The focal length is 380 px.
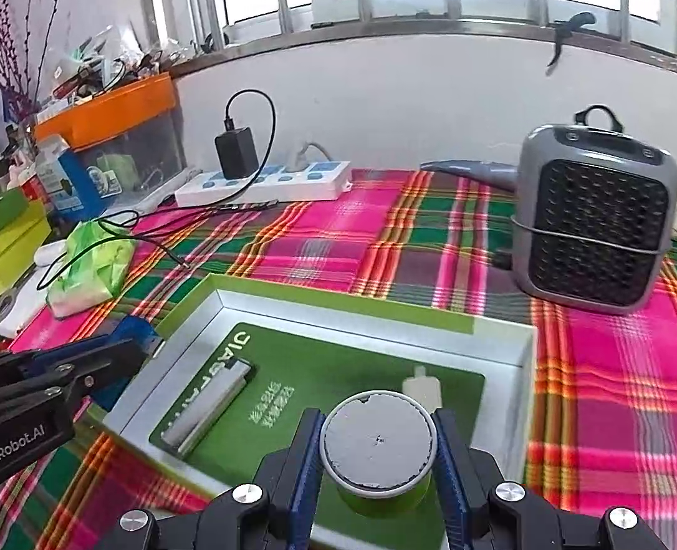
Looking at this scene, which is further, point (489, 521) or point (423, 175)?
point (423, 175)

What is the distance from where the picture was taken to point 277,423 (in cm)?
21.2

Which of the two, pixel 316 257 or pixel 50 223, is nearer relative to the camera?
pixel 316 257

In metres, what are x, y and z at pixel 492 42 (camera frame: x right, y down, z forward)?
(0.223, -0.368, 0.480)

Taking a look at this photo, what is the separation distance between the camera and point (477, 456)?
0.086 metres

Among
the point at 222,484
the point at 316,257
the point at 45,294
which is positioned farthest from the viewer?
the point at 45,294

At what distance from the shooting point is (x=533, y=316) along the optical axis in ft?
0.828

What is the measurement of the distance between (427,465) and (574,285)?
208mm

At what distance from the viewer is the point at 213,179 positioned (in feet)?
1.779

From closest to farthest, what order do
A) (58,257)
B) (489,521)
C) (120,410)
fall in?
(489,521) < (120,410) < (58,257)

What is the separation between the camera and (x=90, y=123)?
1.715ft

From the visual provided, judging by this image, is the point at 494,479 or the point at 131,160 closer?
the point at 494,479

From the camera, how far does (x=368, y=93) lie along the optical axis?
589 mm

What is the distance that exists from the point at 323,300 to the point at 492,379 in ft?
0.397

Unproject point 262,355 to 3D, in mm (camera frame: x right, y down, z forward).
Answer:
(-53, 55, 259)

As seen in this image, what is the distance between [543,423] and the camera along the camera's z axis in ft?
0.599

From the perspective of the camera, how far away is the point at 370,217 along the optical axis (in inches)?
16.23

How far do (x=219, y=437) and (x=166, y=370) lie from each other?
8.0cm

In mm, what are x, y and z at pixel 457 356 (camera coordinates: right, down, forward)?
(75, 51, 232)

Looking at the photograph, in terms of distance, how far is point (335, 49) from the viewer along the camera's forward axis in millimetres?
561

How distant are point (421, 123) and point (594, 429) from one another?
0.539 m

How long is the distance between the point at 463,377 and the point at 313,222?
0.833 feet

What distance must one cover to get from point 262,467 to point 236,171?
47.9 cm
